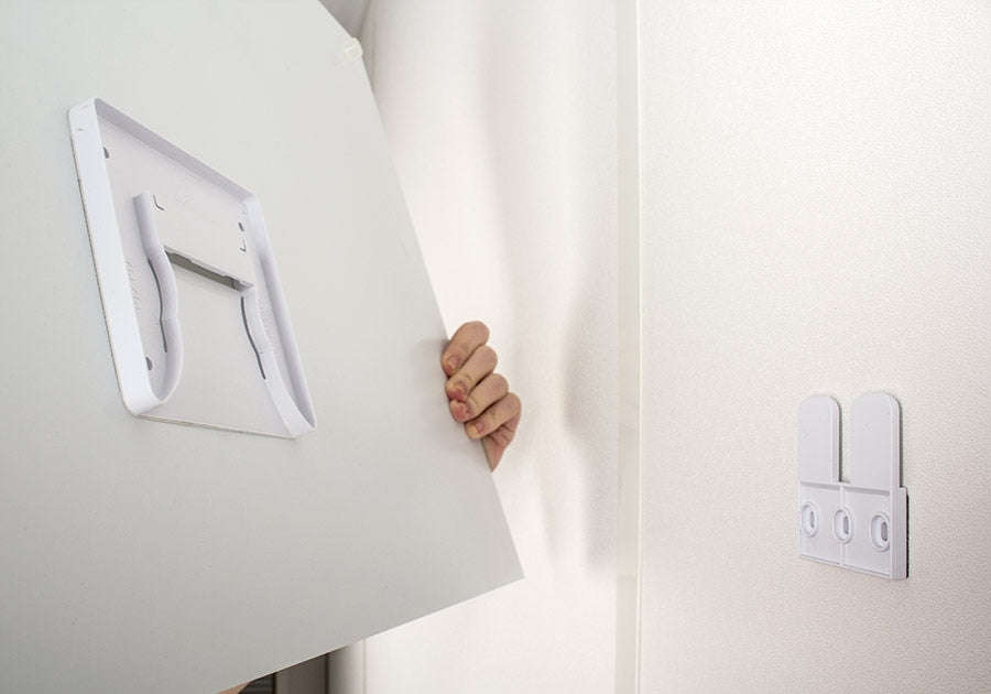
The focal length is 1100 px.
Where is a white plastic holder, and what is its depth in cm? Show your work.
Position in the image: (185, 284)
Edges: (93, 99), (261, 433)
Size in pixels = sqrt((261 - 93)^2 + (433 - 99)^2) = 374 px
True size ≈ 12.5 cm
Depth = focal length * true size / size in pixels = 1100 * 12.5 / 374 = 36.8 cm
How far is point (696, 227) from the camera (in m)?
0.46
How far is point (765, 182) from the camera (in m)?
0.42
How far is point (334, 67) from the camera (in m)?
0.50
